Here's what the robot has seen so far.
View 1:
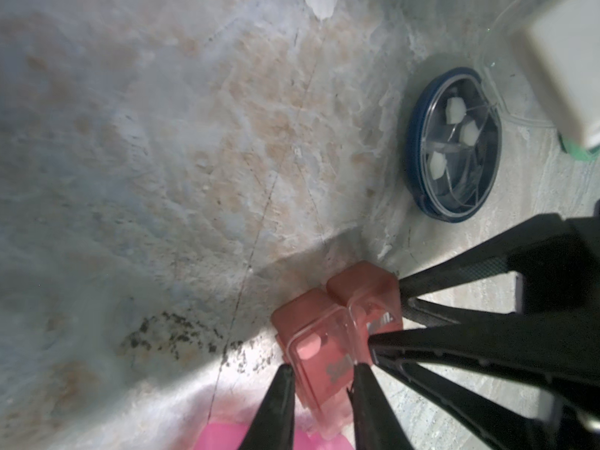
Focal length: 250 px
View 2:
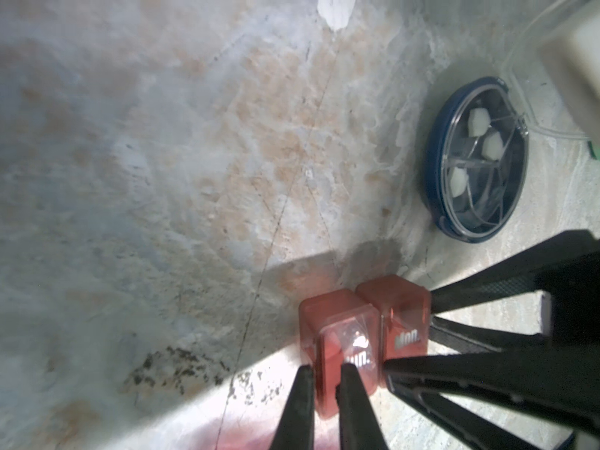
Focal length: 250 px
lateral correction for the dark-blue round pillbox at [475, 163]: Right by 7.8 cm
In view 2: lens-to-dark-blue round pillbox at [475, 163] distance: 13.0 cm
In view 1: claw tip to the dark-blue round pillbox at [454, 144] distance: 12.7 cm
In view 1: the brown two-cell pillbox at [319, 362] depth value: 10.6 cm
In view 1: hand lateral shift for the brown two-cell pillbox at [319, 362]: Left by 0.2 cm
